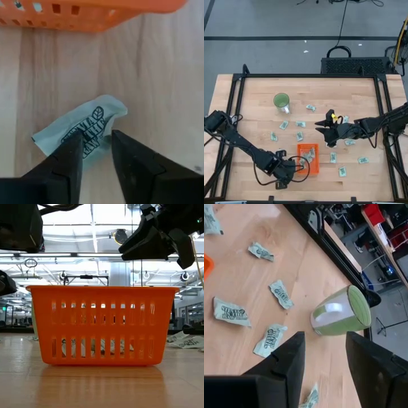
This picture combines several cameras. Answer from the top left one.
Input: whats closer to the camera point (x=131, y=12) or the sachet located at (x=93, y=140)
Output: The closer one is point (x=131, y=12).
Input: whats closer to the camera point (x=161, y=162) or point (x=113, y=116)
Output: The closer one is point (x=161, y=162).
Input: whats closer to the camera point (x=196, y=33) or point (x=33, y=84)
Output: The closer one is point (x=33, y=84).
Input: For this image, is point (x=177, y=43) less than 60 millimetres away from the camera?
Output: No
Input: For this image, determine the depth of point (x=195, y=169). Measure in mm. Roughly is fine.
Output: 127 millimetres.
